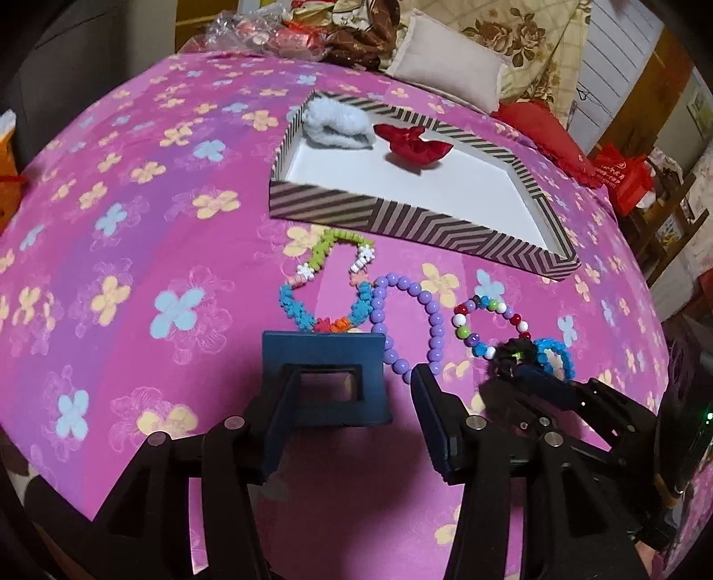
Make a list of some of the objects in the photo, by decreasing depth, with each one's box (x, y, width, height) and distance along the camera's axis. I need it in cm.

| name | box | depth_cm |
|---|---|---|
| red pillow | [492, 101, 110, 87] | 59.9 |
| red bow | [373, 124, 80, 42] | 26.6 |
| multicolored bead bracelet | [451, 295, 80, 65] | 18.2 |
| multicolored bead bracelet | [287, 228, 88, 60] | 18.0 |
| multicolored bead bracelet | [279, 281, 94, 51] | 16.7 |
| colorful flower bead necklace | [279, 229, 96, 103] | 16.7 |
| multicolored bead bracelet | [370, 273, 76, 111] | 16.2 |

